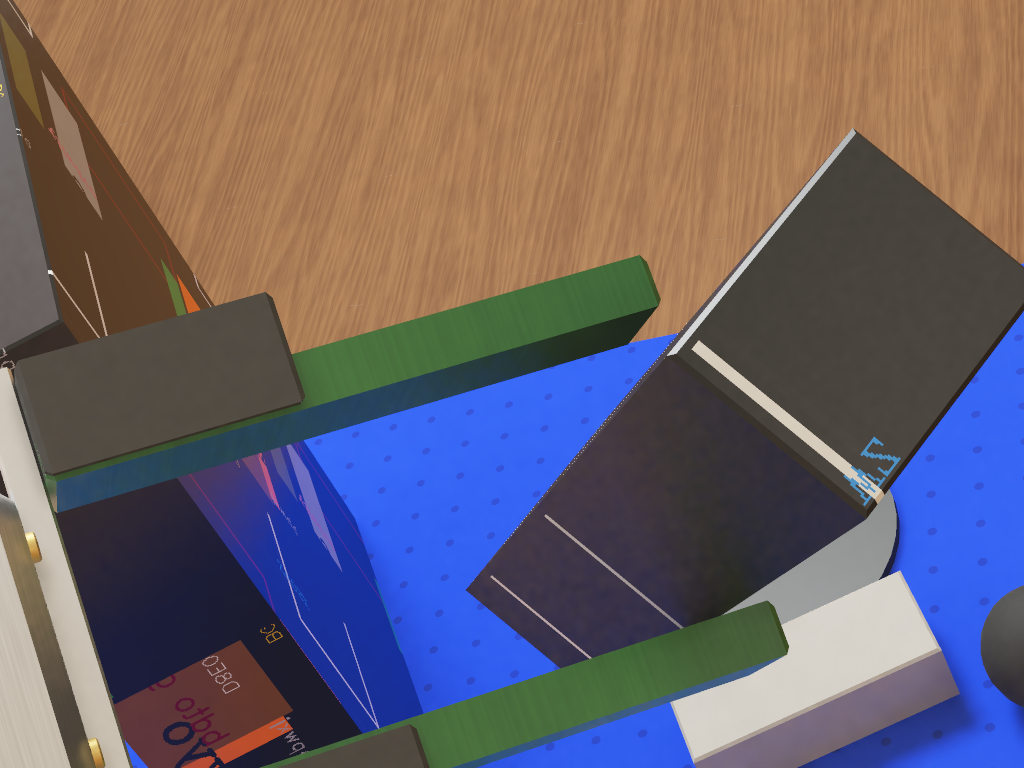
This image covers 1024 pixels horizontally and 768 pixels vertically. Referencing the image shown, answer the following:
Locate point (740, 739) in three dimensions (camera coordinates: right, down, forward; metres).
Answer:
(0.071, 0.111, 0.737)

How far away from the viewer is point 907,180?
0.333m

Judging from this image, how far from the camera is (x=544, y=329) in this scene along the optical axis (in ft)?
1.308

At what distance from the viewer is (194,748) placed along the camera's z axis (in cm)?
67.3

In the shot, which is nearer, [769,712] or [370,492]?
[769,712]

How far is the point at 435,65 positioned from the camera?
102.49 inches

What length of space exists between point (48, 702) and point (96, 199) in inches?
14.26

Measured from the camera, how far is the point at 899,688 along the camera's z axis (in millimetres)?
738

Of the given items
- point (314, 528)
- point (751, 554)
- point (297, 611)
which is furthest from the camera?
point (314, 528)

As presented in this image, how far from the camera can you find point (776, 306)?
324 millimetres

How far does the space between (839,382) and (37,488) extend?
13.8 cm

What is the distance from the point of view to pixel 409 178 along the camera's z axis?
2479mm

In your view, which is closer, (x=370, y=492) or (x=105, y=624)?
(x=105, y=624)

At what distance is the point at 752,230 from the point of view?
7.281 ft

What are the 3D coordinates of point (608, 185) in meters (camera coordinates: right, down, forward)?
(0.096, -0.198, 2.346)

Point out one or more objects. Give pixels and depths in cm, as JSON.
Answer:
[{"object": "block", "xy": [823, 684], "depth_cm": 73.9}]

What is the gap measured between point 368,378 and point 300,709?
30.2cm

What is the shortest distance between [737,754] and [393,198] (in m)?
1.765
